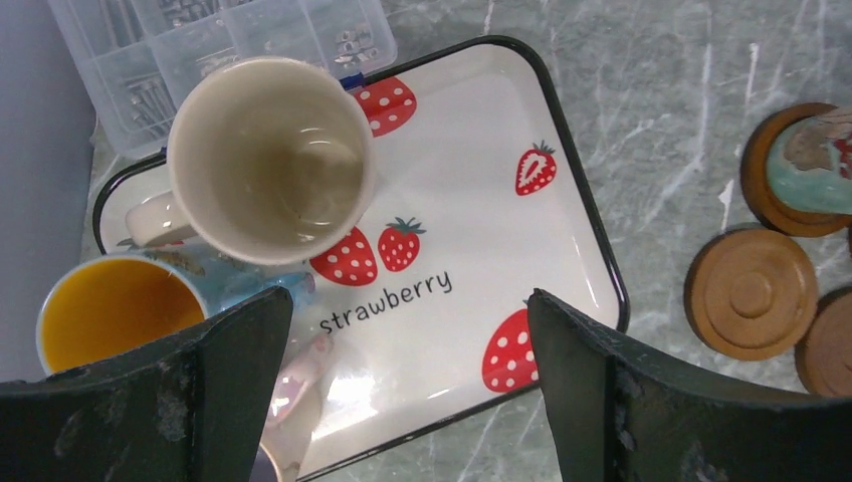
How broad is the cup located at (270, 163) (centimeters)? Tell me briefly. Just about 9.3 cm.
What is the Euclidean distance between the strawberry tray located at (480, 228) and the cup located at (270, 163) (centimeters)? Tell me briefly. ~16.2 cm
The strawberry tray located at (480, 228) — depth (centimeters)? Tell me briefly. 34.2 cm from the camera.
